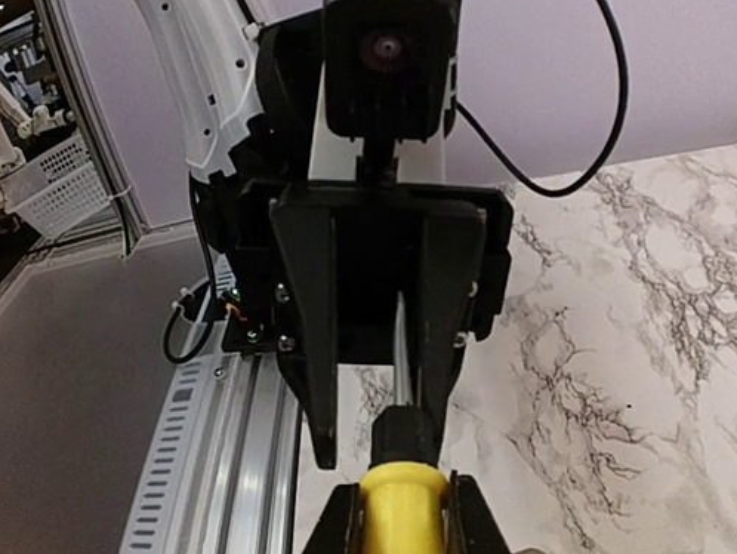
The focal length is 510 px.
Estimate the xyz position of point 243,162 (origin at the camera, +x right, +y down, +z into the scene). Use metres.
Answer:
(-0.079, -0.071, 0.308)

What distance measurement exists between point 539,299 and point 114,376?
0.41 meters

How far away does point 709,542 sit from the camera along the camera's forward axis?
0.22 m

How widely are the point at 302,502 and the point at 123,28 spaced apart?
59.2cm

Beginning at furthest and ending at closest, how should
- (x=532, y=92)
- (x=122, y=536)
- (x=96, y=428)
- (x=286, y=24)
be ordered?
(x=532, y=92)
(x=96, y=428)
(x=122, y=536)
(x=286, y=24)

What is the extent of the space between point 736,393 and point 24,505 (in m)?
0.57

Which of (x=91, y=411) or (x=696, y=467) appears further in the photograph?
(x=91, y=411)

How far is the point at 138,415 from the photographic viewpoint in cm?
41.4

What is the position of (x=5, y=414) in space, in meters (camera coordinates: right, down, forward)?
(-0.392, 0.153, 0.445)

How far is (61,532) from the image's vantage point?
31.8 centimetres

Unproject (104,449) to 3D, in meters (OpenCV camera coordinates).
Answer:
(-0.228, 0.151, 0.386)

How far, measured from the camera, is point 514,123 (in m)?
0.64

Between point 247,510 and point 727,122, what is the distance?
83.2cm

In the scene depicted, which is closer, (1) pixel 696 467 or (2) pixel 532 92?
(1) pixel 696 467

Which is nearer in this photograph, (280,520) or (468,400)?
(280,520)

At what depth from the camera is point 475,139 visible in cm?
64.3

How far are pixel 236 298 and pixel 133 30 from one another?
1.274 ft

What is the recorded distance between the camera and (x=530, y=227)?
0.52 m

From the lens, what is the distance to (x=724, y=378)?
0.31m

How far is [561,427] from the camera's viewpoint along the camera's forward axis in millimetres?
320

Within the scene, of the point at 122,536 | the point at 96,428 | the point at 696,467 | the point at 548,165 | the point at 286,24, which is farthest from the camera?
the point at 548,165

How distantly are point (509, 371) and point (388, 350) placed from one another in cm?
20.6

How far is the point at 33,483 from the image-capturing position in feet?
1.19
